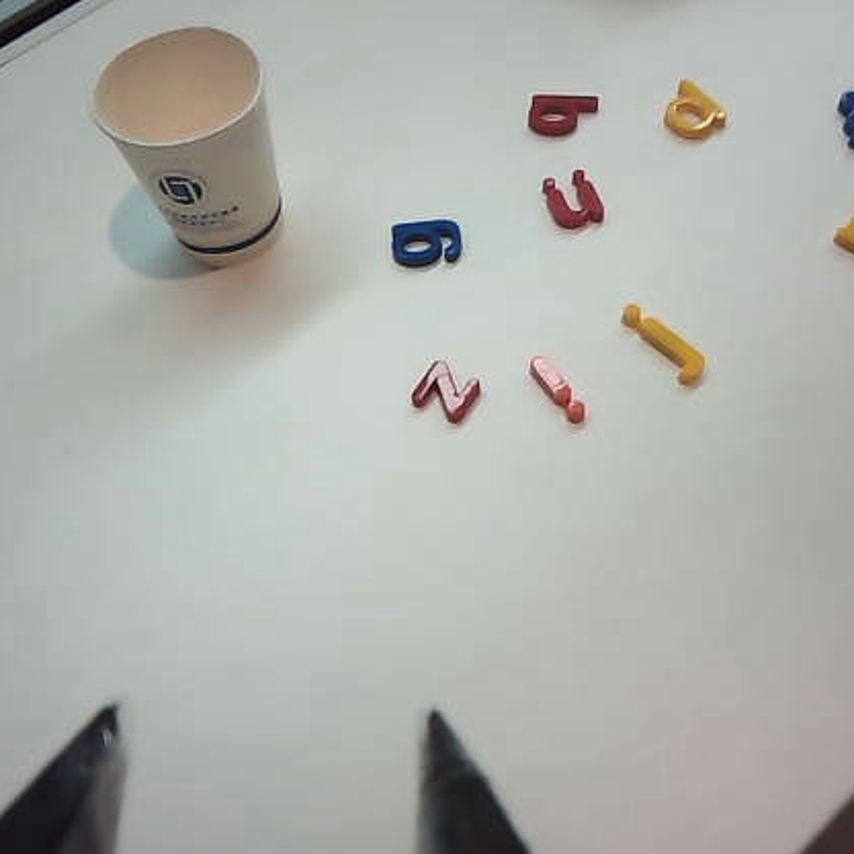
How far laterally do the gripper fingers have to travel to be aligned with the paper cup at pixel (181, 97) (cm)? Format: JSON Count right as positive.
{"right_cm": -7.5}

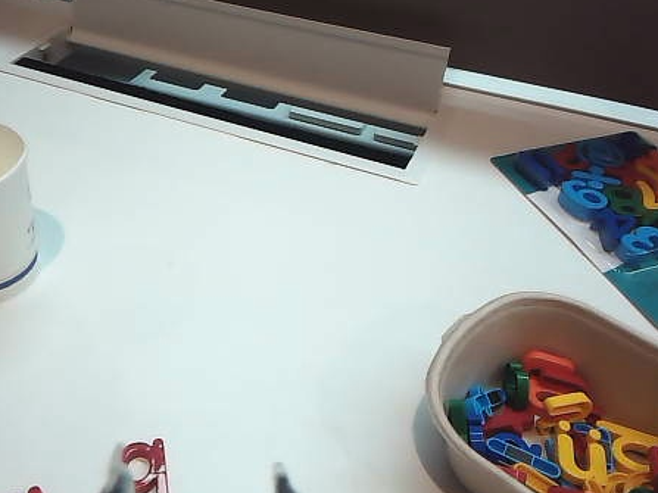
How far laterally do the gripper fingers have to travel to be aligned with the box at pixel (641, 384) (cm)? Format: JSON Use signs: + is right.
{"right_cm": 18.1}

